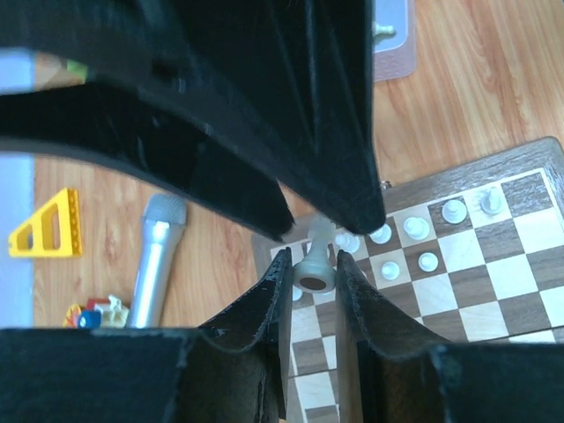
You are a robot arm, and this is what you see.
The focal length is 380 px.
Input: Depth estimate for the point at (453, 143), please. Report lengths in centimetres. Digits only.
Output: 34.3
Input: Depth estimate for the point at (275, 34), please. Report lengths in centimetres. Digits only.
Output: 9.6
Input: Depth estimate for the point at (143, 60), please. Report lengths in centimetres. Digits only.
Output: 7.3
